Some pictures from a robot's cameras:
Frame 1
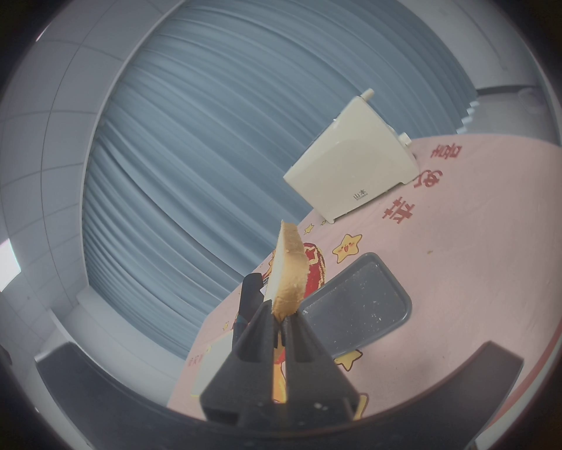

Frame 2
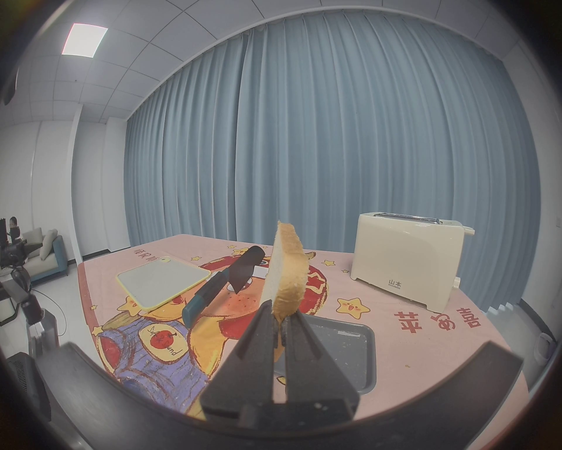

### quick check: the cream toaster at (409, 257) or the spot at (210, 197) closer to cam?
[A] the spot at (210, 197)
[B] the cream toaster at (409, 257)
B

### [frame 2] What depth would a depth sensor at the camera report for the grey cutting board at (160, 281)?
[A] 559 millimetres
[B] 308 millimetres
B

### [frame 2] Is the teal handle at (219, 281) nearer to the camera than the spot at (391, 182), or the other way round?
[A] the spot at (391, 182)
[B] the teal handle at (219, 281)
B

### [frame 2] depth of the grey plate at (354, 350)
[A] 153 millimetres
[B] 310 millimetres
A

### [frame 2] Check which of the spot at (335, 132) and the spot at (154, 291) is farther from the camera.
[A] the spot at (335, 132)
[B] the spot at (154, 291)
A

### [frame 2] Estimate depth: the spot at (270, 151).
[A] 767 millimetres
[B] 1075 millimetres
B

